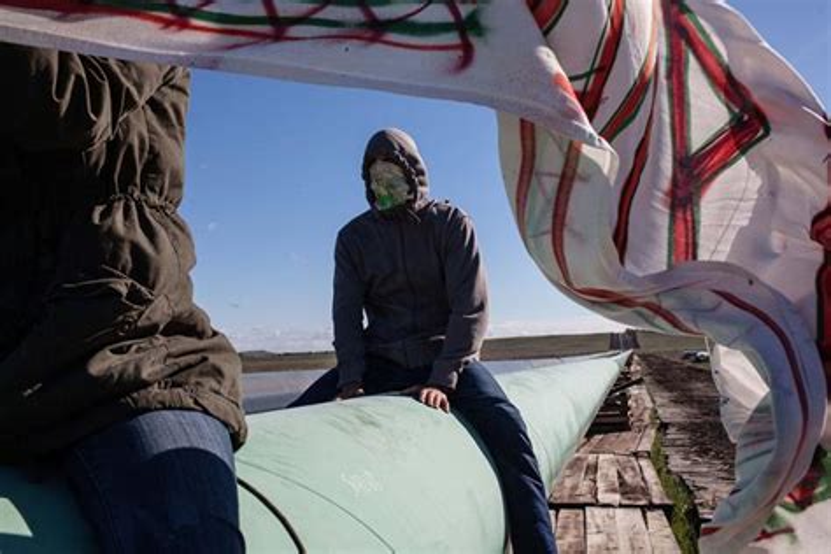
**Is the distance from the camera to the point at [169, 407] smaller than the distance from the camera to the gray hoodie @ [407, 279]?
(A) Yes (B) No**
A

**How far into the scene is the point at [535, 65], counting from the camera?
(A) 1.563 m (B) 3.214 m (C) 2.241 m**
C

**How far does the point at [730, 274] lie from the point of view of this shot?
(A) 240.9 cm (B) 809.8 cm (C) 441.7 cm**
A

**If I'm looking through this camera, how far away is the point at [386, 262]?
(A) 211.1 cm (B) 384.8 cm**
B

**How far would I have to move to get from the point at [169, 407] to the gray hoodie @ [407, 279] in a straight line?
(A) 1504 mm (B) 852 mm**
A

